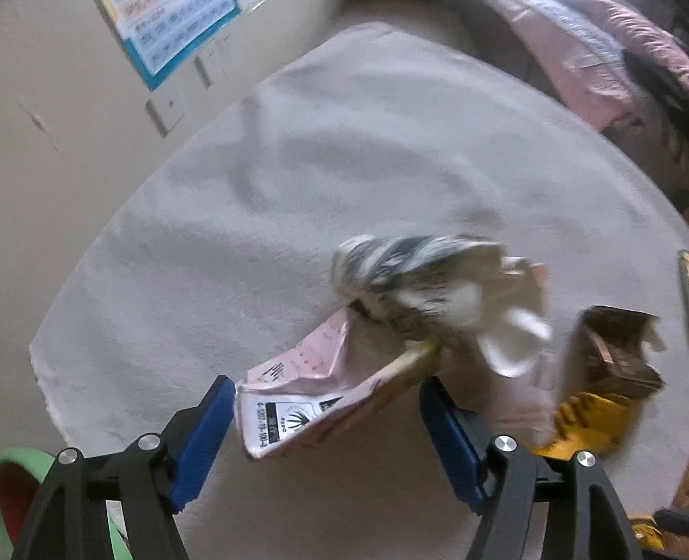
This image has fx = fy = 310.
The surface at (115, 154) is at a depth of 35 centimeters.
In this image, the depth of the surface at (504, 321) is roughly 10 centimeters.
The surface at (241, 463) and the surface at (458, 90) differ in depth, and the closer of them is the surface at (241, 463).
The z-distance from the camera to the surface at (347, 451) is 13 centimeters.
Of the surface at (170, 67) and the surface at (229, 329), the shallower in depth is the surface at (229, 329).
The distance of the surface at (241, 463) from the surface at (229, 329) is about 7 centimeters.
